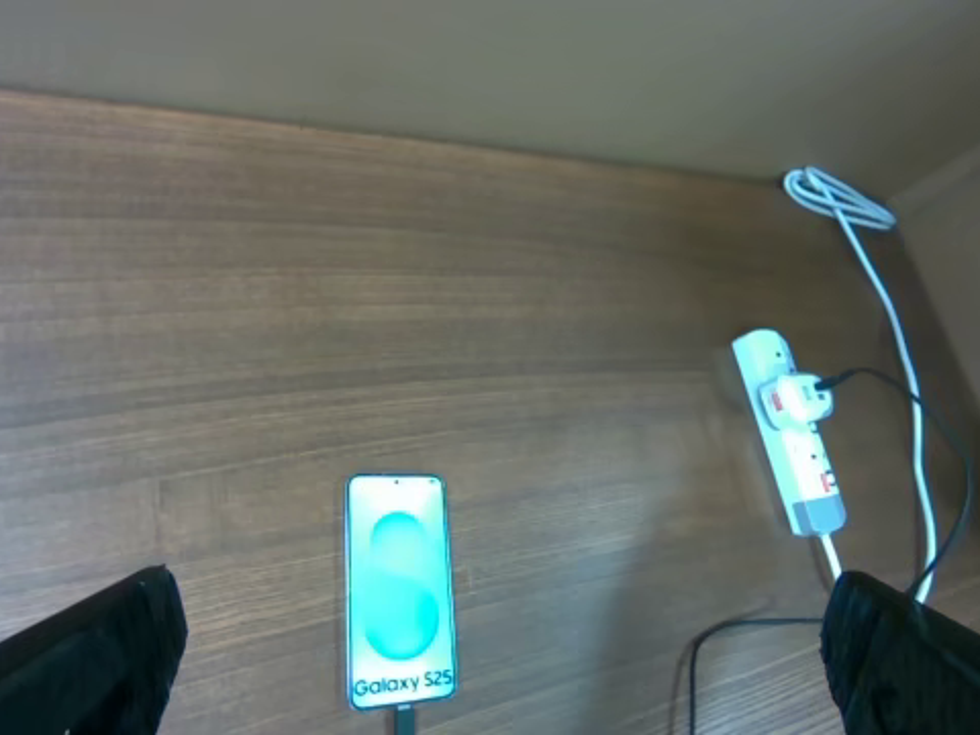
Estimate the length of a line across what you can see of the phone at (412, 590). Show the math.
Real size ~ 6.9 cm
Opposite edges: (349, 592), (453, 589)
Size in pixels = sqrt((453 - 349)**2 + (592 - 589)**2) = 104 px
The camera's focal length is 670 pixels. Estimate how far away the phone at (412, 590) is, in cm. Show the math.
Distance from the camera = focal length * real size / size in pixels = 670 * 6.9 / 104 = 44.5 cm
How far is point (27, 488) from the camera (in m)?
0.369
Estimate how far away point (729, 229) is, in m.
0.749
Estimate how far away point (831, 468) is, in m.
0.650
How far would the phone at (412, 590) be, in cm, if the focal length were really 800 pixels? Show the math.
Distance from the camera = focal length * real size / size in pixels = 800 * 6.9 / 104 = 53.1 cm
